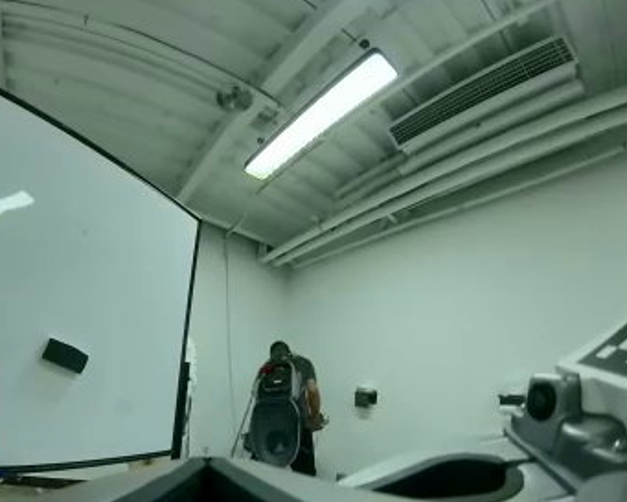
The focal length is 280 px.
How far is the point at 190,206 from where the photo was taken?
247.7 centimetres

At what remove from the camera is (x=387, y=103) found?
1766mm

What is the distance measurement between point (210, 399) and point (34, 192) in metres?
2.02

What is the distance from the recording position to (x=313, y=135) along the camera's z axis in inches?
64.48

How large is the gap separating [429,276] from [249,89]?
1.68 metres

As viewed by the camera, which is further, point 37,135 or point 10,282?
point 37,135

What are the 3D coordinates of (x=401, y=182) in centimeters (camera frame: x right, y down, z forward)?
(59.6, -46.1, 200.6)

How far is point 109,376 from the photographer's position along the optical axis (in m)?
0.47

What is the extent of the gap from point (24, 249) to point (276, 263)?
2573 mm

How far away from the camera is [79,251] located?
48.3 centimetres

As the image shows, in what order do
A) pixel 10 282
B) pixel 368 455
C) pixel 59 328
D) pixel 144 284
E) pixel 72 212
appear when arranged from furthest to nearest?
pixel 368 455, pixel 144 284, pixel 72 212, pixel 59 328, pixel 10 282

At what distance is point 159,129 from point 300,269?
188.8cm

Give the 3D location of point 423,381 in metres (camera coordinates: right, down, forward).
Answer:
(0.805, 0.838, 1.838)

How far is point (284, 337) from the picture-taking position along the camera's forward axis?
109.54 inches

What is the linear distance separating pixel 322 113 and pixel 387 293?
1398 mm

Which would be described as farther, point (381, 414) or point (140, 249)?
point (381, 414)

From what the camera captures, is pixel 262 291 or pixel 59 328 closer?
pixel 59 328

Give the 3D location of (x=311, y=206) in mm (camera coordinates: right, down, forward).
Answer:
(-11, -399, 2655)

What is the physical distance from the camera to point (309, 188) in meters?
2.44

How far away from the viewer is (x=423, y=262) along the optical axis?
220.8cm

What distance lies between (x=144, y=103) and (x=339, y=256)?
2.01 m

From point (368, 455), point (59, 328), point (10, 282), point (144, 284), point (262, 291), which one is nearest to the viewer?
point (10, 282)

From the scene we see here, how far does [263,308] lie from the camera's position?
8.891 feet
